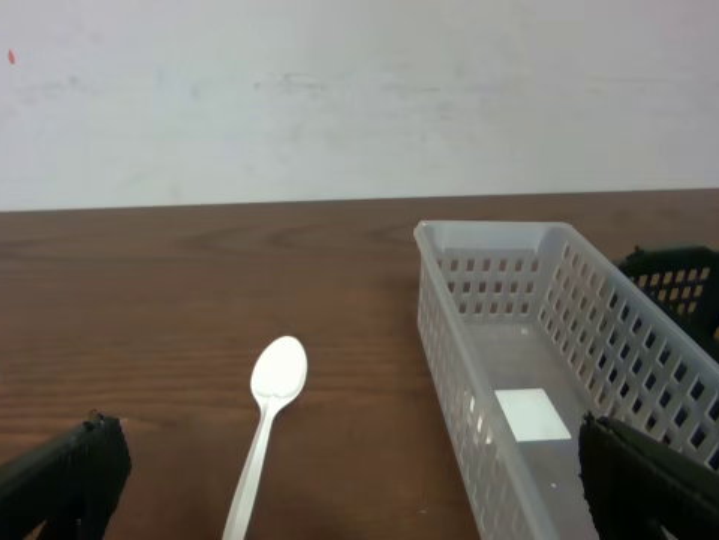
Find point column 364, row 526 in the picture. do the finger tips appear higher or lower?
In the picture, the finger tips appear higher than point column 364, row 526.

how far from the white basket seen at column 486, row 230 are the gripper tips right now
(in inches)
The separation between the fingertips and the white basket seen at column 486, row 230 measures 12.0 in.

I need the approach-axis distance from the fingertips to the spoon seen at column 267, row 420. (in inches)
Only counting the approach direction, the spoon seen at column 267, row 420 is forward of the fingertip plane by 6.7 in.

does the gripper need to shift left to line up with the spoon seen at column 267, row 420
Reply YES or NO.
YES.

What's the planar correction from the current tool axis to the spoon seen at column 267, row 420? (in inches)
To line the gripper up with the spoon seen at column 267, row 420 in its own frame, it should move 2.0 in left and 6.0 in down.

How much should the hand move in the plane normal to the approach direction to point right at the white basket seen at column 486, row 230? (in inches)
To center the white basket seen at column 486, row 230 on the tool axis, the gripper moves 4.2 in right and 2.5 in down.

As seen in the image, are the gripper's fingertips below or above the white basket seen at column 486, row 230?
The gripper's fingertips appear below the white basket seen at column 486, row 230 in the image.

